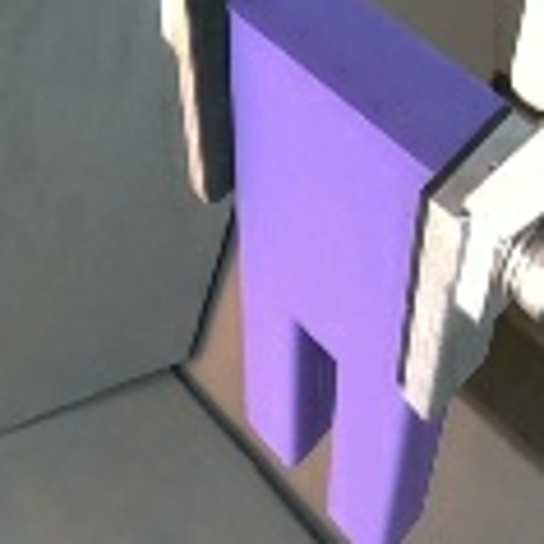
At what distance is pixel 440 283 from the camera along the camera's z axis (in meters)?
0.110

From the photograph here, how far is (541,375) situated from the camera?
329 mm

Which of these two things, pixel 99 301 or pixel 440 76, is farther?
pixel 99 301

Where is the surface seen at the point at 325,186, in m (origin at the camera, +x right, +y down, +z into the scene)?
(0.010, -0.011, 0.134)

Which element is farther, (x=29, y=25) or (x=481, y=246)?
(x=29, y=25)

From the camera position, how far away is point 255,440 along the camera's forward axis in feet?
1.513

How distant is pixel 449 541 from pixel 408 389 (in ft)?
0.892

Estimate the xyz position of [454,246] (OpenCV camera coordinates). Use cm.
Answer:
(2.7, -0.3, 10.5)

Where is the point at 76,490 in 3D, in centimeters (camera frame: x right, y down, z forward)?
(-12.9, 10.9, 46.9)

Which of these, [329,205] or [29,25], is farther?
[29,25]

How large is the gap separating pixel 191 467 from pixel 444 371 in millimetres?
358

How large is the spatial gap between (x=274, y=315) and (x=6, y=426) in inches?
15.26

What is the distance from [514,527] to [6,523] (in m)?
0.320

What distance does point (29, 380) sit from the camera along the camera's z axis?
0.491m

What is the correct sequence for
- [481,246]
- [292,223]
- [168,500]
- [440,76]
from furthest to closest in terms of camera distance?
[168,500] > [292,223] > [440,76] > [481,246]

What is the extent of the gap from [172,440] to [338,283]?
350 mm

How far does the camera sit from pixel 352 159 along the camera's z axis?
12.5 cm

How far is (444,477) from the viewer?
37.7cm

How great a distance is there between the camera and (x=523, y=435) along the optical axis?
1.033 ft

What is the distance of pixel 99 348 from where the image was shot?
485 mm

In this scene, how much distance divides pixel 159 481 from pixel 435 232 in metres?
0.381

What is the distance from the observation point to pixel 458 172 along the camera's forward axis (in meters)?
0.111

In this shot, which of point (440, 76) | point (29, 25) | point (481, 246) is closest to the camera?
point (481, 246)
